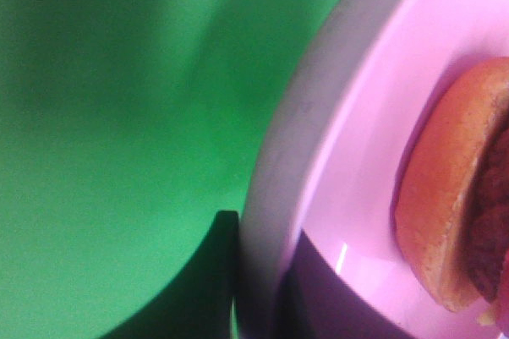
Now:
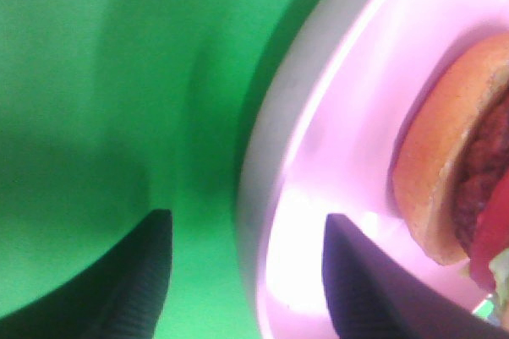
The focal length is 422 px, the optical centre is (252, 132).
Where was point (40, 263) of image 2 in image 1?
[14, 175]
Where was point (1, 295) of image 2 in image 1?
out of view
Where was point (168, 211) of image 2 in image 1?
on the gripper
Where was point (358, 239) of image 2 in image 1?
on the gripper
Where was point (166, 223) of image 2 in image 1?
on the gripper
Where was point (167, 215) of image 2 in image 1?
on the gripper
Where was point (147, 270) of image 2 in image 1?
on the gripper
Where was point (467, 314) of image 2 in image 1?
on the gripper
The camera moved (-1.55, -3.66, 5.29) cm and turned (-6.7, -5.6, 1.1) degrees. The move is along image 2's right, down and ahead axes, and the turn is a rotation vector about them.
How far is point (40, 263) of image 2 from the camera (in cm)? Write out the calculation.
Match in image 1: (14, 175)
Lens distortion: small
Corrected for the turn = (14, 175) rotated by (6.7, 5.6, -1.1) degrees = (67, 129)
Shift in y = 129 - 263 = -134 px
Pixels from centre = 129 - 132 = -3 px
Depth = (focal length * move down - pixels from centre * move ahead) / shift = (422 * (-3.66) - (-3) * 5.29) / (-134) = (-1544.52 - (-15.87)) / (-134) = -1528.65 / (-134) = 11.4 cm
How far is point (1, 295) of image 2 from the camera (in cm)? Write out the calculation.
Match in image 1: out of view, so can't triangulate
Estimated depth: about 11.1 cm
